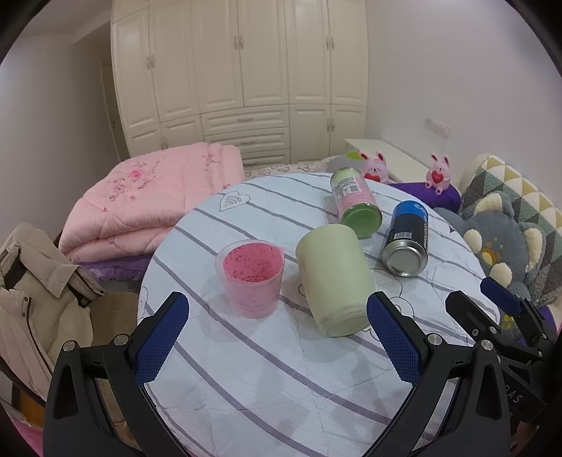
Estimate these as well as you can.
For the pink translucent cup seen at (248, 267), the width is 0.062 meters.
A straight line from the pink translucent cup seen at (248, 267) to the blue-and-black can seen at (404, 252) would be 0.193 meters long.
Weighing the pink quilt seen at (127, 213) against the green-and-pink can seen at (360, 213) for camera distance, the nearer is the green-and-pink can.
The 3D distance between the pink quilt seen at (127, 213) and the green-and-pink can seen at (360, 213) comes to 0.819 meters.
